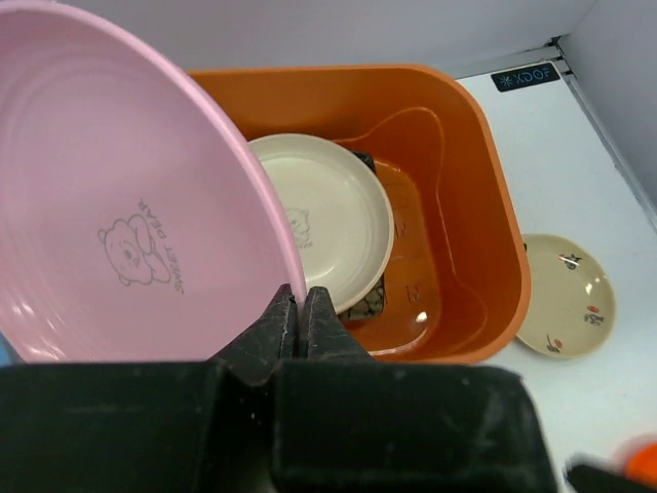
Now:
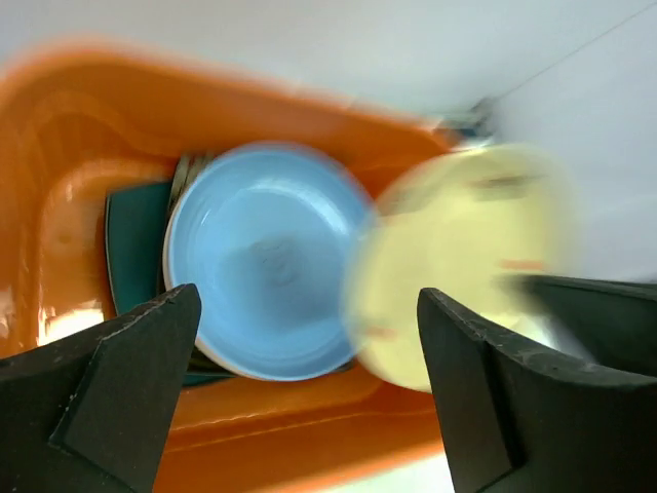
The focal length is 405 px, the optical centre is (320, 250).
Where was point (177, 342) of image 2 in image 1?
on the gripper
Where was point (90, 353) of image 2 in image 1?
on the gripper
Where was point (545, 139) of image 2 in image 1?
[633, 58]
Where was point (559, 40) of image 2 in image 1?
out of view
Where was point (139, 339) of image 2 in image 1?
on the gripper
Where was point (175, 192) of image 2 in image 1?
hidden
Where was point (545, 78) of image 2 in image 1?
out of view
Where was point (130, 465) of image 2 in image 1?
on the gripper
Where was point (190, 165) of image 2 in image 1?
hidden
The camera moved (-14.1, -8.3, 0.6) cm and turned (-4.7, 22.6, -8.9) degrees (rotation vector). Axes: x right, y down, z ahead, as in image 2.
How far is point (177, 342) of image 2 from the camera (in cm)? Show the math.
In image 1: it moves with the camera, so can't triangulate
Depth ≈ 13.1 cm
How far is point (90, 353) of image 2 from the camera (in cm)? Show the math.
In image 1: it moves with the camera, so can't triangulate
Depth ≈ 8.5 cm
